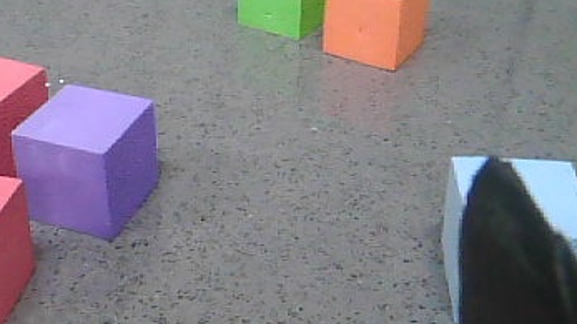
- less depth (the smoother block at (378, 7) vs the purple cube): the purple cube
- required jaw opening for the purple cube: 3.5 in
